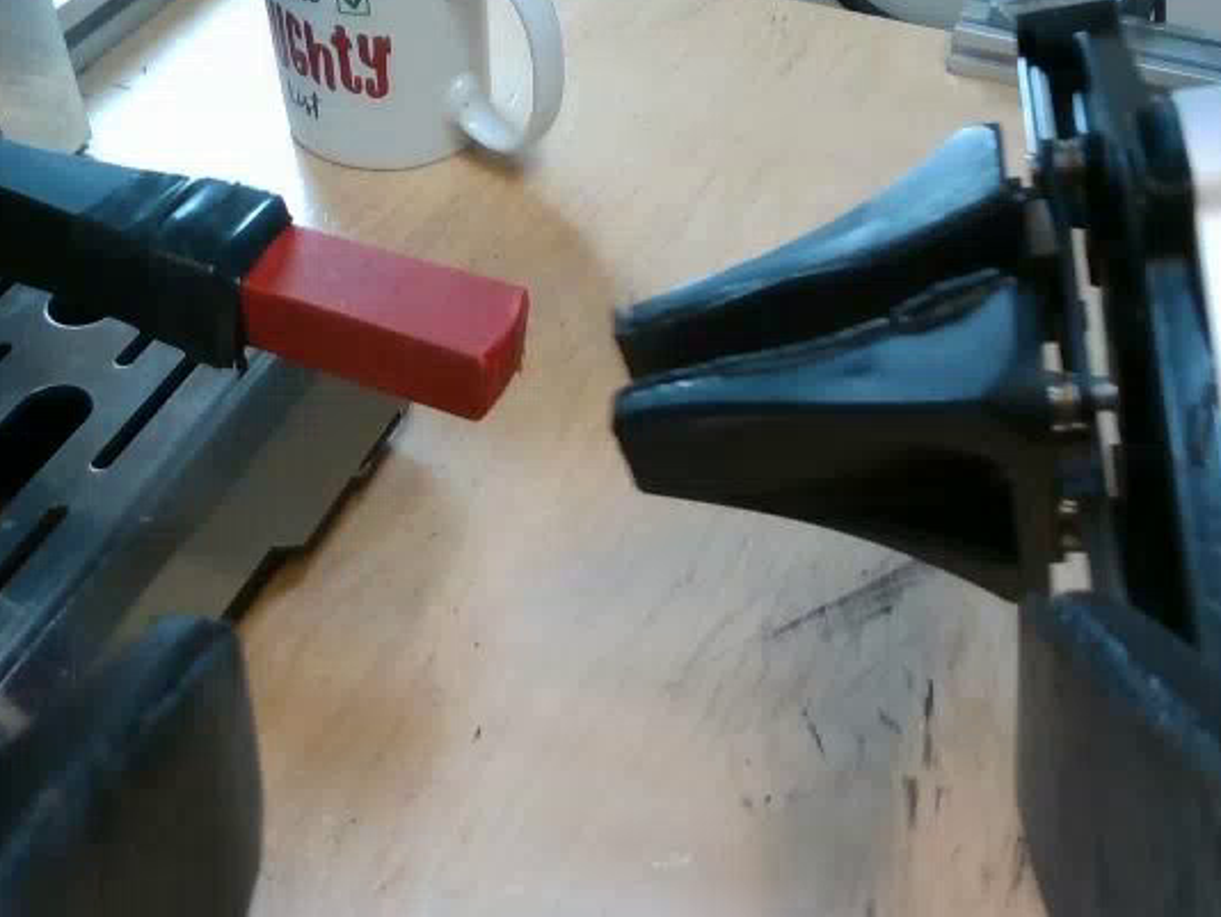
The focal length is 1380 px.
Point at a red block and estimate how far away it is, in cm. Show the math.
Position in the image: (385, 316)
Opposite edges: (243, 280), (522, 360)
Size in pixels = sqrt((522 - 243)^2 + (360 - 280)^2) = 290 px
Real size ≈ 4.9 cm
Depth = focal length * real size / size in pixels = 1380 * 4.9 / 290 = 23.3 cm
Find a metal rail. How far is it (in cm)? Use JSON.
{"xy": [1196, 49], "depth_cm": 56.7}
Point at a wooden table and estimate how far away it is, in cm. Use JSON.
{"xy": [602, 689], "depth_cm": 36.0}
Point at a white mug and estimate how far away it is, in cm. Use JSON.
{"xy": [373, 3], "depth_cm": 47.3}
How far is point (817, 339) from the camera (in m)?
0.23
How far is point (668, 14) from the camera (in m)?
0.61
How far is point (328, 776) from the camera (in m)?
0.34
